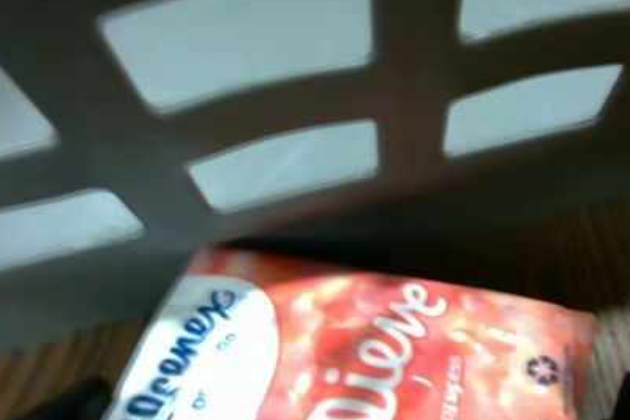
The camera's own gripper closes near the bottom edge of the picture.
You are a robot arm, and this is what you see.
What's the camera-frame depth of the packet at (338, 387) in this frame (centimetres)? approx. 8 cm
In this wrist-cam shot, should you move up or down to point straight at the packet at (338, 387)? up
